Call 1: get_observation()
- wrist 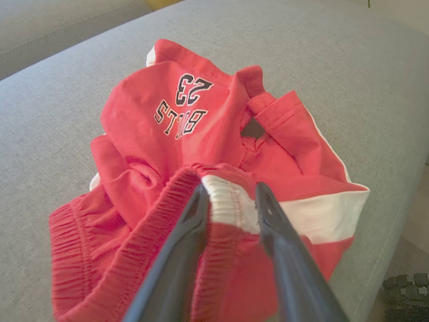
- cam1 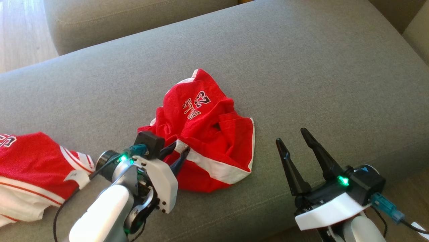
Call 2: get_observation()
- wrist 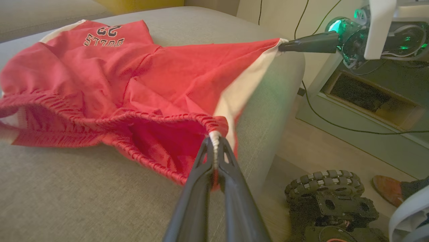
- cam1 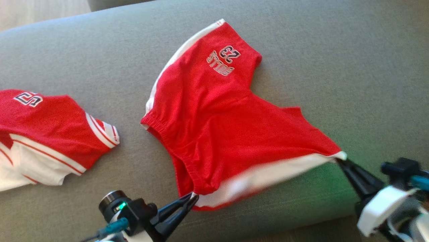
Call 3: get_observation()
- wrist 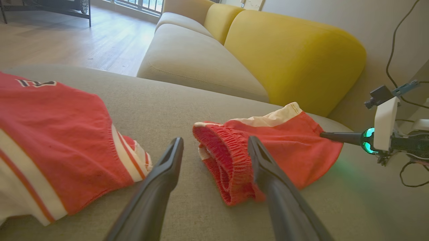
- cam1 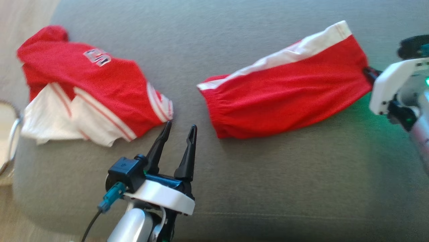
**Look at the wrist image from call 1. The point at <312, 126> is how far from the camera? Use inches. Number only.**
6.6

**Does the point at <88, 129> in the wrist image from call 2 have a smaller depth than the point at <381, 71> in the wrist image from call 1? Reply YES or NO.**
YES

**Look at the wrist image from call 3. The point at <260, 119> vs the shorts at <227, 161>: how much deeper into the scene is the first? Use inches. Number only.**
5.5

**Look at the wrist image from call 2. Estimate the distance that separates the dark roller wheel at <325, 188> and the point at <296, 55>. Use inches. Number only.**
15.7

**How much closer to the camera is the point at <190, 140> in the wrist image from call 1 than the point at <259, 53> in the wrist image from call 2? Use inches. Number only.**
3.8

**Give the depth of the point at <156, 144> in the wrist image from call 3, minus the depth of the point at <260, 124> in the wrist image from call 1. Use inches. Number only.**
2.0

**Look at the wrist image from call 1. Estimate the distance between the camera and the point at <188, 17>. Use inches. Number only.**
14.8

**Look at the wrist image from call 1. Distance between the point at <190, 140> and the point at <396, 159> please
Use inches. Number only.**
9.1

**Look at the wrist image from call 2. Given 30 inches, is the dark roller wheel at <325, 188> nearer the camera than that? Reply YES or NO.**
YES

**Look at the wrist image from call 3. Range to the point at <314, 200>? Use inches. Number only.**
9.7

